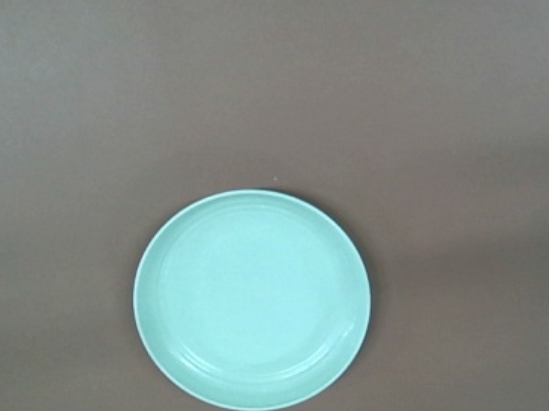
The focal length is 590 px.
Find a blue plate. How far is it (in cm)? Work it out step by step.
Pixel: (250, 284)
Edges: (133, 300), (369, 300)
Size in the image = 369 − 133 = 236 px
Actual size ≈ 19.7 cm
Depth = focal length × actual size / size in the image = 590 × 19.7 / 236 = 49.2 cm
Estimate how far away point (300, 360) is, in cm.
51.5
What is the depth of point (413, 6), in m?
0.455
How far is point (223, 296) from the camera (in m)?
0.505
